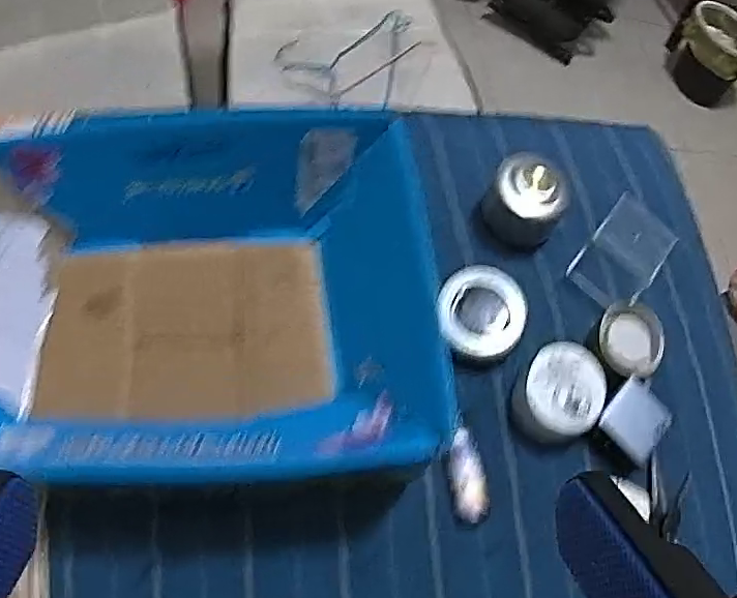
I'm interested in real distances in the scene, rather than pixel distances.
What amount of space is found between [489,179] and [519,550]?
0.340 meters

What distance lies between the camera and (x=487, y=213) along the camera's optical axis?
0.572 metres

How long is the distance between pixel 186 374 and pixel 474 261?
0.264 meters

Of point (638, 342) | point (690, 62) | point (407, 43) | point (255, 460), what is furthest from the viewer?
point (690, 62)

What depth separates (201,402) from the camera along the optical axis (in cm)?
46.7

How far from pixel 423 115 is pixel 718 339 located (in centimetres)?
37.3

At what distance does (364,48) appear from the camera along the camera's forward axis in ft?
3.544

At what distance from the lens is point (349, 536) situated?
441 mm

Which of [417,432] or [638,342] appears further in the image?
[638,342]

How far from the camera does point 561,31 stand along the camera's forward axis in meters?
1.697

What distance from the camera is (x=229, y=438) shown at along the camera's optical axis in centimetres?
41.6

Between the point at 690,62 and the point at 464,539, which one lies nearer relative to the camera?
the point at 464,539

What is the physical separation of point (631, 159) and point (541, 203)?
0.589 feet

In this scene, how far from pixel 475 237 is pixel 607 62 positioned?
5.127 feet

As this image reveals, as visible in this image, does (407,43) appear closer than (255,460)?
No

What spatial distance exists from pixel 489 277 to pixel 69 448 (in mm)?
354

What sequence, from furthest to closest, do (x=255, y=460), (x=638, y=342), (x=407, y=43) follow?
(x=407, y=43) → (x=638, y=342) → (x=255, y=460)

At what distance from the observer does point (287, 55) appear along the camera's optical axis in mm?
1054

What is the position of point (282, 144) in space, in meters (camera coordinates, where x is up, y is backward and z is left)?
(0.115, -0.461, 0.063)

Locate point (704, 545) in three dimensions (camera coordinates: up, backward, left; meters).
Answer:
(-0.213, -0.472, -0.299)

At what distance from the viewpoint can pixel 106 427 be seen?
44.1cm

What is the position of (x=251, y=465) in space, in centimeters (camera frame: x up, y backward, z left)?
(-9.6, -35.5, 6.6)

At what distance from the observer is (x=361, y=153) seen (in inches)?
18.83
